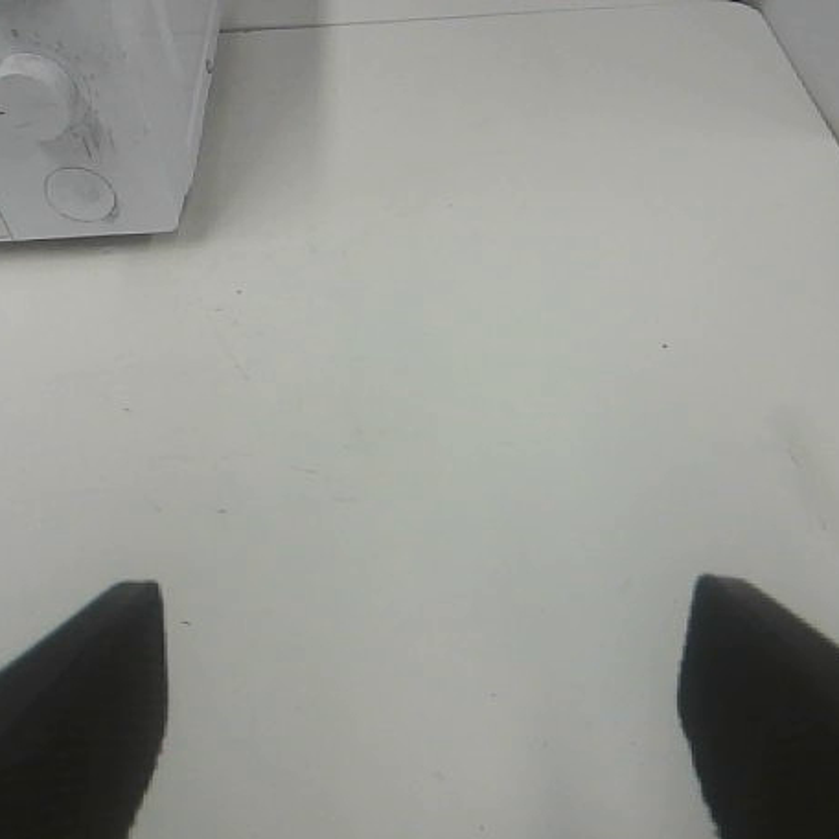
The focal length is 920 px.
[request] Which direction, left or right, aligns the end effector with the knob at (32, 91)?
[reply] left
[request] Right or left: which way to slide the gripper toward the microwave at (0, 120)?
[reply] left
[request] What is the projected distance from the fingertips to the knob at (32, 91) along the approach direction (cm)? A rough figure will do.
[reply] 35 cm
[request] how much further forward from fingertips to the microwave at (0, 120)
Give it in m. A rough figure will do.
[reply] 0.36 m
